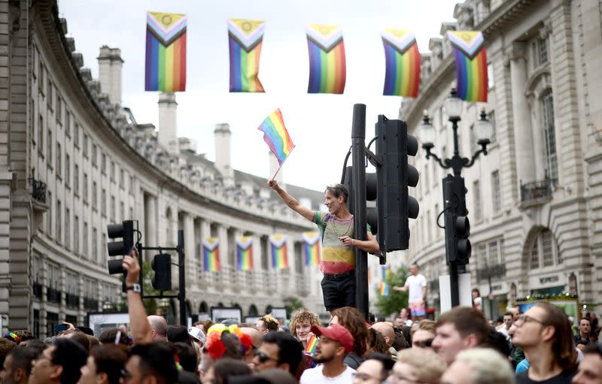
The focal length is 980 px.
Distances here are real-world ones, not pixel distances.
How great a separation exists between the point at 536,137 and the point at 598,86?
753 centimetres

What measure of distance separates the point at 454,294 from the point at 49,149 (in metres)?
37.5

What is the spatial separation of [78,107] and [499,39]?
78.2ft

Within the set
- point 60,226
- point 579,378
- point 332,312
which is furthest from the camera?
point 60,226

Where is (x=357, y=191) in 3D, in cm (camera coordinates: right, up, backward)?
(59, 1, -1012)

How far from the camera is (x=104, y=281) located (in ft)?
204

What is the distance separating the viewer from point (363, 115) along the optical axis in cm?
1067

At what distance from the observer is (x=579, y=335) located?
19.4m

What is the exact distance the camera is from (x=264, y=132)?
11875 mm

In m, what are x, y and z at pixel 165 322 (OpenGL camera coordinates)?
(-1.66, -1.60, -12.02)

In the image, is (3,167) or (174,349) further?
(3,167)

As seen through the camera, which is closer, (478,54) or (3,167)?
(478,54)

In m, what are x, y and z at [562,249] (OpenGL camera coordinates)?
(10.99, -2.40, -41.22)

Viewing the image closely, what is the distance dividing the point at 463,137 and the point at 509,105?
8334 mm

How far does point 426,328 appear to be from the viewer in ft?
29.7

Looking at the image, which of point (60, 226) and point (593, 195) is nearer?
point (593, 195)

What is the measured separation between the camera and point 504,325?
55.5ft

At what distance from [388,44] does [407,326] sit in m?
9.50

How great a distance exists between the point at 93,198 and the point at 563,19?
3105cm

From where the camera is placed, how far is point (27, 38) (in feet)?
125

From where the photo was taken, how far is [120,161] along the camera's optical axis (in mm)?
67062

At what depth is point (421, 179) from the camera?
70.8 m

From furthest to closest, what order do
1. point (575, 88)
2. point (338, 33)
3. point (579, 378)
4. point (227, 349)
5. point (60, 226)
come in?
point (60, 226)
point (575, 88)
point (338, 33)
point (227, 349)
point (579, 378)
